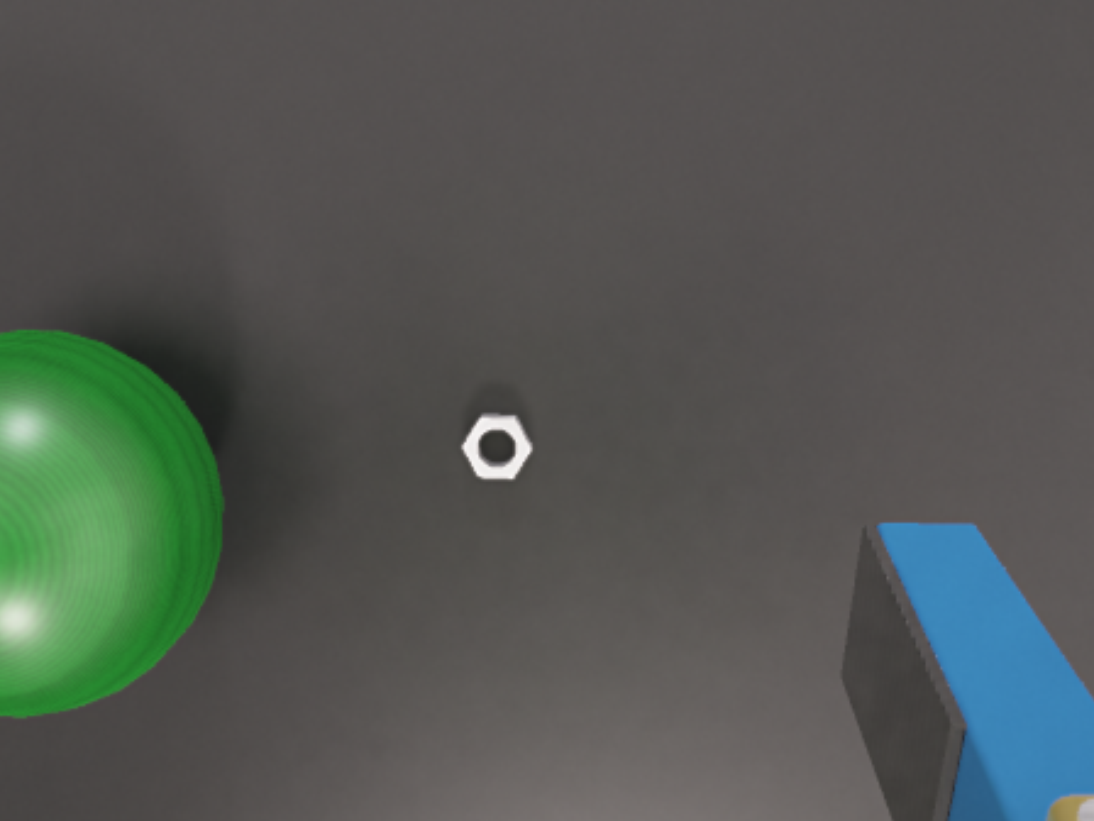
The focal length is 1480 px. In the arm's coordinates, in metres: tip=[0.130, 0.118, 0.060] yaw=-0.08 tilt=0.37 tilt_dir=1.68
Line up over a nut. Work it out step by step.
Nut: pixel (482, 460)
Going straight down, the gripper lands at: (468, 441)
Error right in the image ≈ 0.002 m
Error up in the image ≈ -0.003 m
Image right, in the arm's axes = (cos(yaw), sin(yaw)) = (cos(-0.08), sin(-0.08)) = (0.997, -0.080)
Image up, in the arm's axes = (-sin(yaw), cos(yaw)) = (0.080, 0.997)
Move = error right · image right + error up · image up = 0.002 · (0.997, -0.080) + (-0.003) · (0.080, 0.997) = (0.002, -0.003) m
Target = tip + move = (0.130, 0.118) + (0.002, -0.003) = (0.132, 0.115) m
Distance to move = √(0.002² + (-0.003)²) = 0.004 m
Lined up already (within 0.02 m)? 0.004 < 0.02, so yes
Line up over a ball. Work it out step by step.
Ball: pixel (42, 511)
Going straight down, the gripper lands at: (468, 441)
Error right in the image ≈ -0.052 m
Error up in the image ≈ -0.002 m
Image right, in the arm's axes = (cos(yaw), sin(yaw)) = (cos(-0.08), sin(-0.08)) = (0.997, -0.080)
Image up, in the arm's axes = (-sin(yaw), cos(yaw)) = (0.080, 0.997)
Move = error right · image right + error up · image up = -0.052 · (0.997, -0.080) + (-0.002) · (0.080, 0.997) = (-0.052, 0.002) m
Target = tip + move = (0.130, 0.118) + (-0.052, 0.002) = (0.078, 0.120) m
Distance to move = √((-0.052)² + 0.002²) = 0.052 m
Lined up already (within 0.02 m)? 0.052 ≥ 0.02, so no
